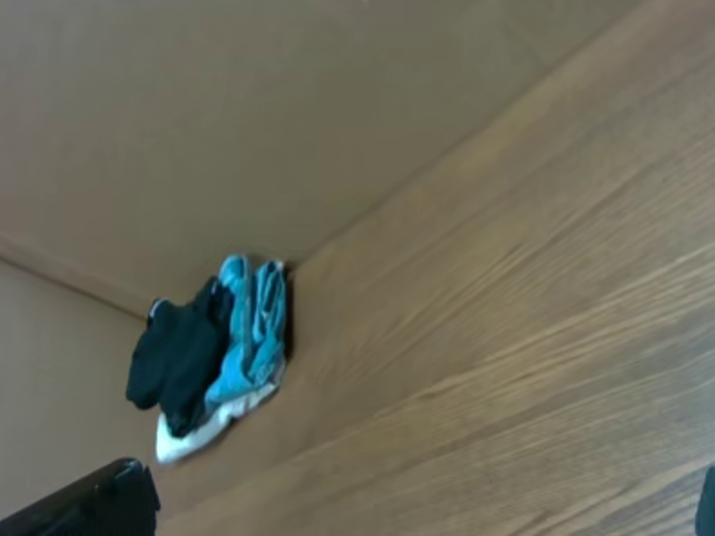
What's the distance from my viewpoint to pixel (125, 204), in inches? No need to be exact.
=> 38 inches or so.
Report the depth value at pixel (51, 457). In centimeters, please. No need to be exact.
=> Close to 103 centimeters.
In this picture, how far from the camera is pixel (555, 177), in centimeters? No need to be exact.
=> Pixel (555, 177) sits about 63 centimeters away.
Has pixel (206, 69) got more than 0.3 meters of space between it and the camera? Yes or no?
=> Yes.
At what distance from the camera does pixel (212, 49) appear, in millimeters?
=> About 760 millimeters.
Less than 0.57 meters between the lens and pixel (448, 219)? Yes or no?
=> No.
